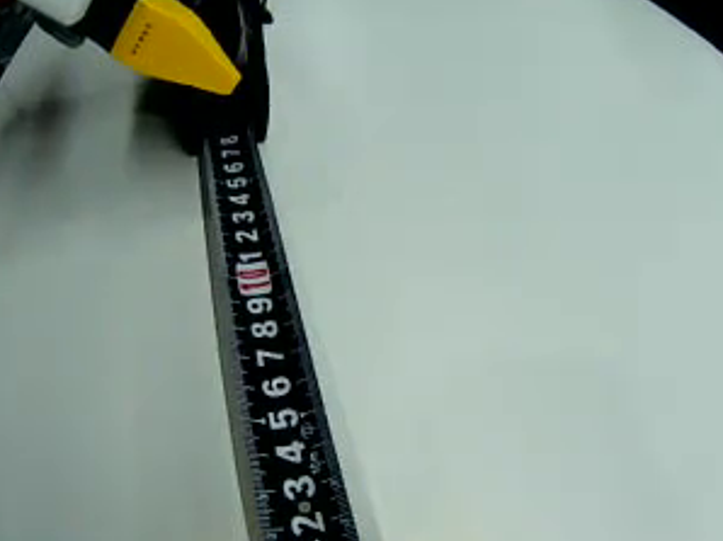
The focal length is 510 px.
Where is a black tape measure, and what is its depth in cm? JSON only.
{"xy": [285, 454], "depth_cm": 13.0}
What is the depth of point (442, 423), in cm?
14.7
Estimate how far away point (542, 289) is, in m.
0.172
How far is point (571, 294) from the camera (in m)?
0.170
